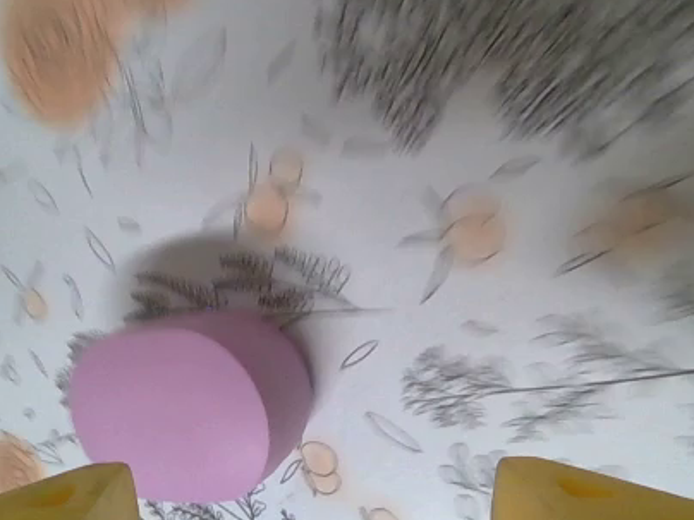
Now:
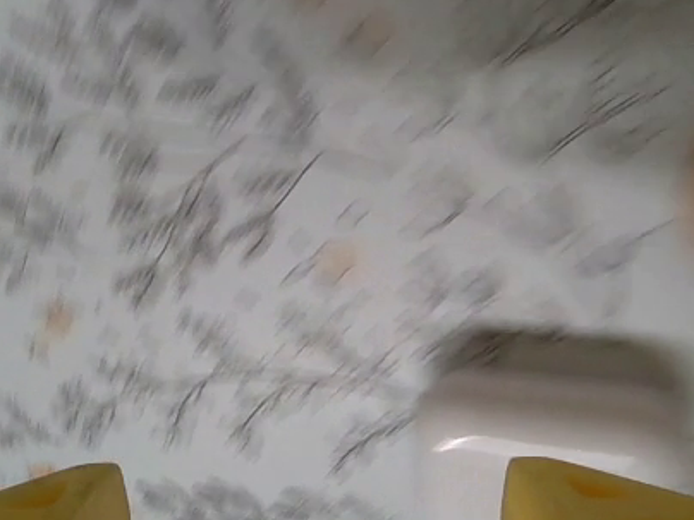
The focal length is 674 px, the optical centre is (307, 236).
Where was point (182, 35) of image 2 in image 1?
[221, 510]
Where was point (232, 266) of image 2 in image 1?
out of view
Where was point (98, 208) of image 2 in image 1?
out of view
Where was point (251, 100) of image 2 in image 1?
out of view
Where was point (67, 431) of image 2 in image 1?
out of view
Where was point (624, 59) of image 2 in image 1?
out of view
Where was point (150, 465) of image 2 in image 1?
out of view
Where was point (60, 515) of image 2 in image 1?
on the gripper
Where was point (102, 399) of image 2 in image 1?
out of view
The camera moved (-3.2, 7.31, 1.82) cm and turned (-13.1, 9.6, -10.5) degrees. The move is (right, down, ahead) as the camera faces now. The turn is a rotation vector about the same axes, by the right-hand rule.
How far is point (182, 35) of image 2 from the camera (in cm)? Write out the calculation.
Same point in image 1: (221, 510)
Lens distortion: small
With the camera's turn undone = (221, 510) rotated by (13.1, -9.6, 10.5) degrees = (77, 321)
Disparity in y = 321 − 35 = 286 px
Pixels from centre = 321 − 236 = 85 px
Depth = (focal length × move down − pixels from centre × move ahead) / disparity = (674 × 7.31 − 85 × 1.82) / 286 = (4926.94 − 154.7) / 286 = 4772.24 / 286 = 16.7 cm
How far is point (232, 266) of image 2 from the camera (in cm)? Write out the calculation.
Same point in image 1: out of view, so can't triangulate
Depth ≈ 17.9 cm
